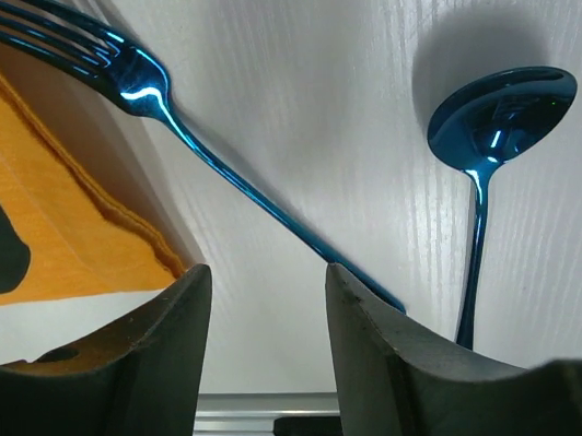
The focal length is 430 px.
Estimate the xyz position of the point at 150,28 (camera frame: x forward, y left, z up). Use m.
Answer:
(0.124, 0.042, 0.056)

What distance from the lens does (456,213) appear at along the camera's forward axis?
0.563 feet

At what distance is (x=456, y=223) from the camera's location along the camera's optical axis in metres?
0.175

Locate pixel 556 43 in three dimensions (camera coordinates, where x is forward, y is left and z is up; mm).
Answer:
(122, -75, 50)

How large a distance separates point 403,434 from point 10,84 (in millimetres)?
154

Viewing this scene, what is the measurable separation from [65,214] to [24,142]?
37mm

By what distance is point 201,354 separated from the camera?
127mm

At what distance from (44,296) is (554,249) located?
250 millimetres

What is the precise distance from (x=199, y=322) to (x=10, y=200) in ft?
0.368

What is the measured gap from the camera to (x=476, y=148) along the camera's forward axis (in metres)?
0.136

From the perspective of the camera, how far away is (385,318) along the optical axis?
97 mm

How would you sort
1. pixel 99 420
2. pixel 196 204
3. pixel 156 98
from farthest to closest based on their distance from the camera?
pixel 196 204 → pixel 156 98 → pixel 99 420

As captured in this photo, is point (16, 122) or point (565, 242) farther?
point (565, 242)

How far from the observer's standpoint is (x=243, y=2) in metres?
0.118

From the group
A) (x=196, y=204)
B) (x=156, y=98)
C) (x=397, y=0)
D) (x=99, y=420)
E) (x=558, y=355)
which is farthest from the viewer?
(x=558, y=355)

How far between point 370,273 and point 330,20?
0.386ft

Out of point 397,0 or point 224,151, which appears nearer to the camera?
point 397,0

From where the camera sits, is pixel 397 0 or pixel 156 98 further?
pixel 156 98

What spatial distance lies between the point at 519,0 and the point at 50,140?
154 mm

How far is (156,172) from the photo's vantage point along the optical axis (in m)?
0.163

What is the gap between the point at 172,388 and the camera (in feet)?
0.299

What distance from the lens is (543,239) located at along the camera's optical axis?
18.0 cm

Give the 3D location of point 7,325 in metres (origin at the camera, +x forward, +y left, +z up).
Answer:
(0.257, 0.175, -0.066)
